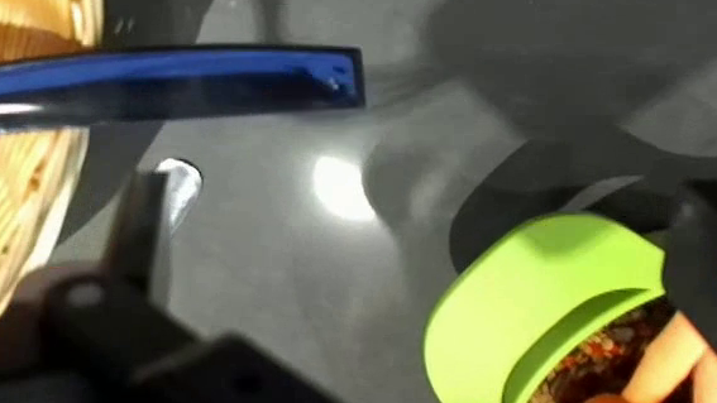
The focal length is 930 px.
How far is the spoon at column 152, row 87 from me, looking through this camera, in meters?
roughly 0.212 m

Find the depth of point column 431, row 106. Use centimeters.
roughly 38.0 cm

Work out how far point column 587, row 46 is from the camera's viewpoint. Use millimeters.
roughly 378 mm

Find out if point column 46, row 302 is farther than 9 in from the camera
no

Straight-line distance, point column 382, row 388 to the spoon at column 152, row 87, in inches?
roughly 9.9 in

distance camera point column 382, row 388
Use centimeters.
roughly 43.2 cm

